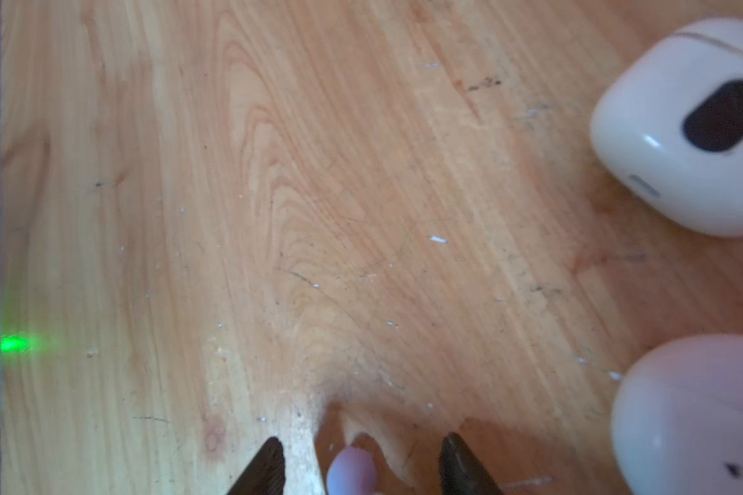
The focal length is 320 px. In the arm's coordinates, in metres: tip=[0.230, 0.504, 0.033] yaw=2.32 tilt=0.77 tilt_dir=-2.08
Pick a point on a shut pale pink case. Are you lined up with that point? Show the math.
Shut pale pink case: at (724, 439)
Where the gripper would land if lowered straight down: (371, 440)
Error right in the picture ≈ 0.084 m
Error up in the picture ≈ 0.008 m
Picture right, in the arm's axes = (cos(yaw), sin(yaw)) = (cos(2.32), sin(2.32)) = (-0.681, 0.732)
Picture up, in the arm's axes = (-sin(yaw), cos(yaw)) = (-0.732, -0.681)
Move = error right · picture right + error up · picture up = 0.084 · (-0.681, 0.732) + 0.008 · (-0.732, -0.681) = (-0.063, 0.056) m
Target = tip + move = (0.230, 0.504) + (-0.063, 0.056) = (0.167, 0.560) m
Length of the move = √((-0.063)² + 0.056²) = 0.084 m
Lined up (within 0.02 m)? 0.084 ≥ 0.02, so no
